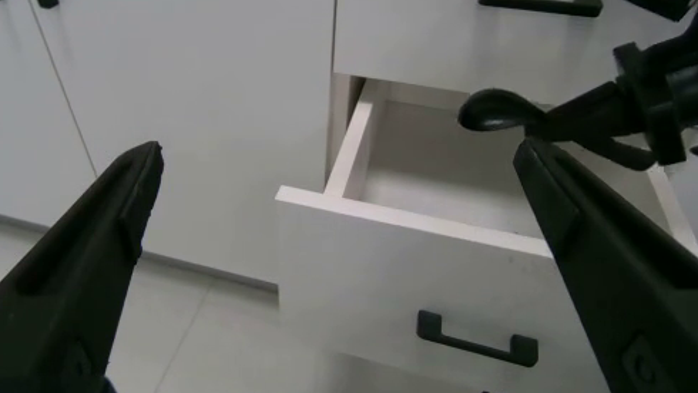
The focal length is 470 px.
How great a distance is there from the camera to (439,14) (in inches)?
18.19

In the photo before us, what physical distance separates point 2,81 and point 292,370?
628 millimetres

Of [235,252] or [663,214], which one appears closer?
[663,214]

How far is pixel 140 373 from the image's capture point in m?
0.765

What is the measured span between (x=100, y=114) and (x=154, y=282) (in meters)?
0.376

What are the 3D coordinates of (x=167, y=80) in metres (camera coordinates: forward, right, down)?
(0.565, -0.229, -0.146)

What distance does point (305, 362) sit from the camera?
2.621ft

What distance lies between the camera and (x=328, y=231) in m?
0.388

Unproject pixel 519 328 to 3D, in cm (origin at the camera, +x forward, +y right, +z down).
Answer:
(41.8, 14.4, 11.3)

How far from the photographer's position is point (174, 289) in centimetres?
86.6

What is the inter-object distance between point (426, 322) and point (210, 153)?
374mm

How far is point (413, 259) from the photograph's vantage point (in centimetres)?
38.9

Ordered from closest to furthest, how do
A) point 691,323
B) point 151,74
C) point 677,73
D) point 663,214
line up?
point 691,323
point 677,73
point 663,214
point 151,74

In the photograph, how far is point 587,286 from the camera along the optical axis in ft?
0.346

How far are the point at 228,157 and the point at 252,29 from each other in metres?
0.192

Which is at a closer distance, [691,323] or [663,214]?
[691,323]

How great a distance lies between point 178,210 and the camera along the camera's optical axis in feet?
2.368

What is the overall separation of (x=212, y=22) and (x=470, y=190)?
0.398 m

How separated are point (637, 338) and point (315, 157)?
1.741ft

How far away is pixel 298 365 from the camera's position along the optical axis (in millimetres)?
795

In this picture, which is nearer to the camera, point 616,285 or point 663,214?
point 616,285

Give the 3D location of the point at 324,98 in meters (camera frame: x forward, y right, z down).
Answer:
(0.547, -0.031, -0.115)

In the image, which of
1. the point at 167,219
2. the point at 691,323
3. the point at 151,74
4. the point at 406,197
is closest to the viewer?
the point at 691,323
